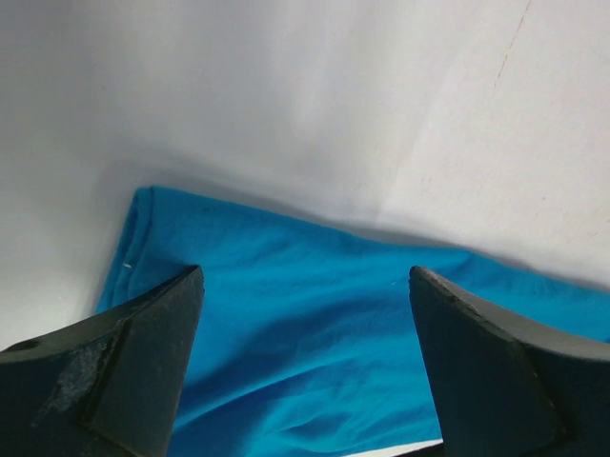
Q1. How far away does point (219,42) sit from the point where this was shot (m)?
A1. 0.106 metres

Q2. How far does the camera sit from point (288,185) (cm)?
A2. 14.4 centimetres

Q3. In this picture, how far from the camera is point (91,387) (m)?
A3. 0.073 metres

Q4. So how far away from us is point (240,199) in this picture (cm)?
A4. 13.9 centimetres

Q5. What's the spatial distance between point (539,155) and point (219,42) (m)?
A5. 0.169 metres

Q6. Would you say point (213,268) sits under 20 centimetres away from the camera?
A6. Yep

